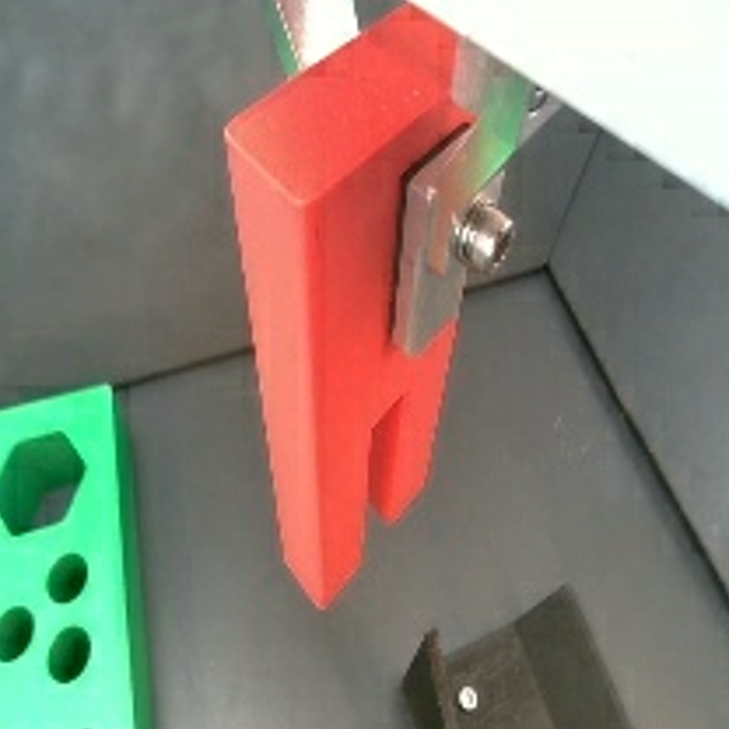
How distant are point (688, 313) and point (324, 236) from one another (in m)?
0.392

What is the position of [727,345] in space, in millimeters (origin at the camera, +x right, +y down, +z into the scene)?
(257, -10, 397)

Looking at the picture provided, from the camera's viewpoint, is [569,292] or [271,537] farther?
[569,292]

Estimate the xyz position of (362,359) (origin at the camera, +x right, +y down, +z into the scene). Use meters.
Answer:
(-0.001, -0.001, 0.151)

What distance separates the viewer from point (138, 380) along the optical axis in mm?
407

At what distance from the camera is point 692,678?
0.351 metres

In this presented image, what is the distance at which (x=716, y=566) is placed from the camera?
1.240 feet

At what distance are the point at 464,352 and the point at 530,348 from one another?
0.189 ft

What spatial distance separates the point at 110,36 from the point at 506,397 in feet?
1.130

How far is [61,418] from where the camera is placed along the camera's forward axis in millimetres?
331

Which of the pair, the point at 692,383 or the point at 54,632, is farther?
the point at 692,383

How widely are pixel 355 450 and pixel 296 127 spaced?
0.083 meters

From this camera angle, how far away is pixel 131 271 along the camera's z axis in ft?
1.276

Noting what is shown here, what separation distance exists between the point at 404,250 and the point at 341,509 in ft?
0.255

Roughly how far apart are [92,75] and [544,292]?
0.379 metres

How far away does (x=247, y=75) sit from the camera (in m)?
0.394

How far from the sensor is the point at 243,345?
0.425 metres

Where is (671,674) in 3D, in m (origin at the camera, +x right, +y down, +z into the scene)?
(0.196, 0.149, 0.350)

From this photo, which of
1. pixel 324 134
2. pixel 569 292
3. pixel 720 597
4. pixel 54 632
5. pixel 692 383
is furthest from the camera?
pixel 569 292

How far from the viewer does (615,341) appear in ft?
1.481

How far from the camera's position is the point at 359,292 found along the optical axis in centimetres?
13.6

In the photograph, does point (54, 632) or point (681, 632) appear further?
point (681, 632)

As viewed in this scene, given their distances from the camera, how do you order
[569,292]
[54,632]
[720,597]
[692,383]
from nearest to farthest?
[54,632] → [720,597] → [692,383] → [569,292]
